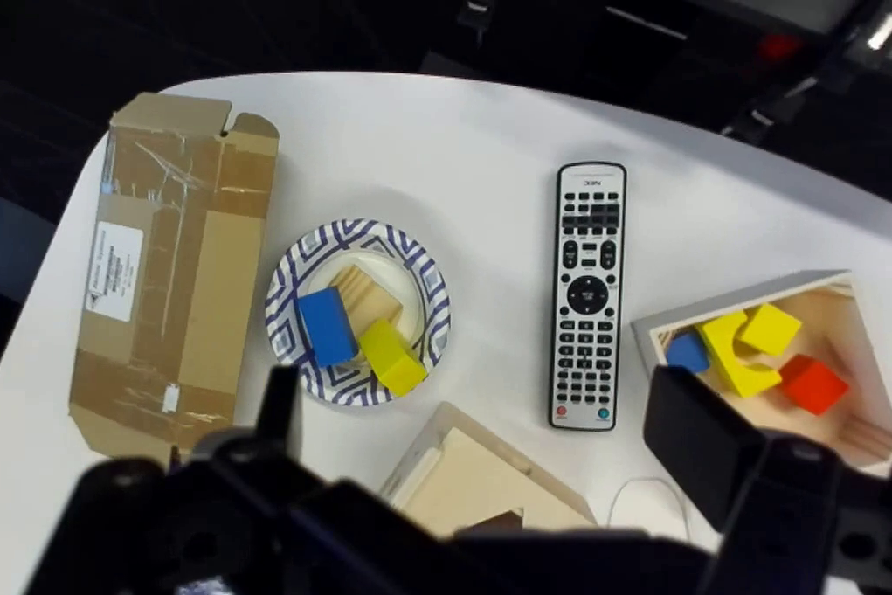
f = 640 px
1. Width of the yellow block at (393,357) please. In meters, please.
Something like 0.033 meters.
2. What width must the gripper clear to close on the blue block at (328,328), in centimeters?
Around 3.5 centimeters, I'd say.
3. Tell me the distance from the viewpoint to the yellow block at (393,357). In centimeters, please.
Approximately 48.3 centimeters.
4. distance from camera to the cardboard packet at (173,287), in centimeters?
Maybe 49.3 centimeters.
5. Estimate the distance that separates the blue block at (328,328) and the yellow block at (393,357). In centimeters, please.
About 5.9 centimeters apart.
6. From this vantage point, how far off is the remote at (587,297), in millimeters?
Somewhere near 490 millimeters.
